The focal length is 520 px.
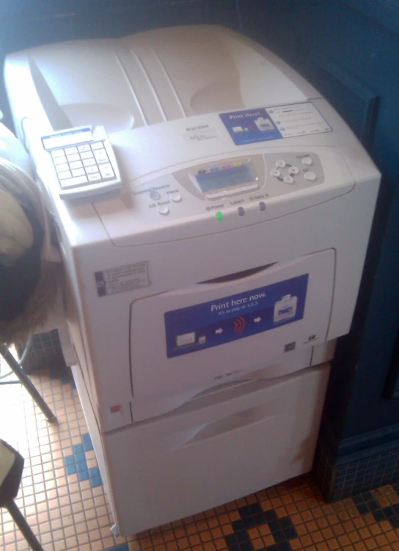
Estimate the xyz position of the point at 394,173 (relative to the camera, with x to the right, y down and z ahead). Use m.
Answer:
(0.29, -0.15, 0.77)

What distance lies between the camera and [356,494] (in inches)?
48.9

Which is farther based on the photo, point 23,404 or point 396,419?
point 23,404

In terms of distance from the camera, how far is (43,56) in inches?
36.7

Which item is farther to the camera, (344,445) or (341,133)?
(344,445)

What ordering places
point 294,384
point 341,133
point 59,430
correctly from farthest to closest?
point 59,430 > point 294,384 > point 341,133

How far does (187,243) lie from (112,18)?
65cm

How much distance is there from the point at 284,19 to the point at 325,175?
1.26ft

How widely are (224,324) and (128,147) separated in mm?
298

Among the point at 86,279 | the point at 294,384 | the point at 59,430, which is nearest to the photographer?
the point at 86,279

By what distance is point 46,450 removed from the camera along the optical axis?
1.34 metres

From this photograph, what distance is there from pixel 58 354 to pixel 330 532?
0.87 metres

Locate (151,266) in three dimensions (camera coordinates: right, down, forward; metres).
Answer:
(-0.06, -0.01, 0.68)

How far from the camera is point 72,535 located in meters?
1.17

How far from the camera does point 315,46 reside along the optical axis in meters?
0.87

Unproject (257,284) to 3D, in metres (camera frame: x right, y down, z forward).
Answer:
(0.09, 0.01, 0.77)

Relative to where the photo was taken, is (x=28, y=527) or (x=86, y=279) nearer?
(x=86, y=279)

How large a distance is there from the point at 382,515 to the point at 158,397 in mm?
692

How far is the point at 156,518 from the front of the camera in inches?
42.9

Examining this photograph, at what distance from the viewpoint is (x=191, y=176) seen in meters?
0.71

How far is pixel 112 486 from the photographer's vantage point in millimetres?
975

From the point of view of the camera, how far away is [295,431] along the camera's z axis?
1.11 metres

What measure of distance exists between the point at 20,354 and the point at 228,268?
38.3 inches
